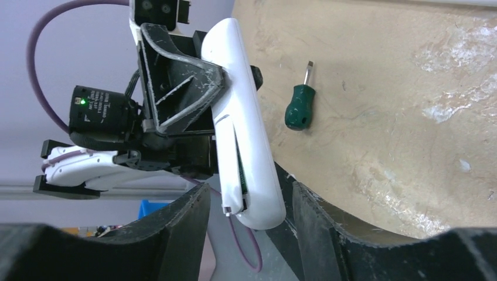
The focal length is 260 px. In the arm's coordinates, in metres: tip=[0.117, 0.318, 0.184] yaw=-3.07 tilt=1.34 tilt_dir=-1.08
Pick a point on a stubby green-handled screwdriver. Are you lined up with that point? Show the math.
Stubby green-handled screwdriver: at (299, 108)
Spot straight below the gripper: (256, 189)
Error right in the picture ~ -0.103 m (as if seen from straight overhead; perspective puts the point's pixel right of the landing spot)
Error up in the picture ~ 0.121 m
Picture right, in the arm's axes = (cos(yaw), sin(yaw)) = (cos(-3.07), sin(-3.07)) = (-0.997, -0.072)
Picture up, in the arm's axes = (-sin(yaw), cos(yaw)) = (0.072, -0.997)
Move = error right * picture right + error up * picture up = -0.103 * (-0.997, -0.072) + 0.121 * (0.072, -0.997) = (0.111, -0.113) m
New position = tip + move = (0.117, 0.318) + (0.111, -0.113) = (0.228, 0.205) m
Distance to move = sqrt(0.111**2 + (-0.113)**2) = 0.158 m
Lined up (within 0.02 m)? 0.158 >= 0.02, so no
